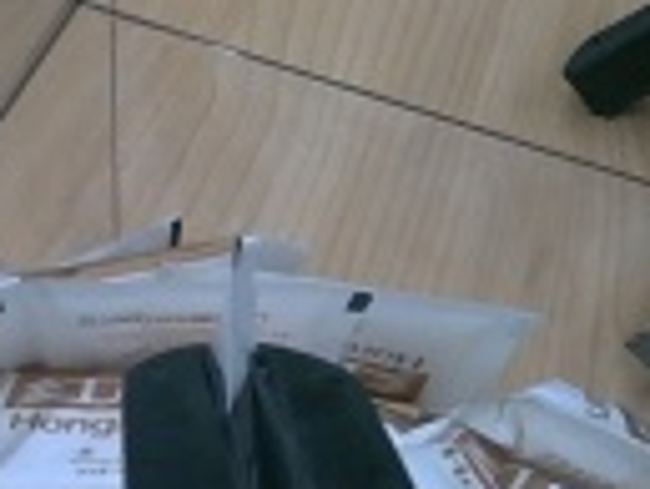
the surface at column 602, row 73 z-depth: 33.0 cm
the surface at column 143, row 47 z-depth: 19.3 cm
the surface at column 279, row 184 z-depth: 20.9 cm
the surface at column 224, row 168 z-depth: 21.1 cm
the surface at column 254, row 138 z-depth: 20.2 cm
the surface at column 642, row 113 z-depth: 34.7 cm
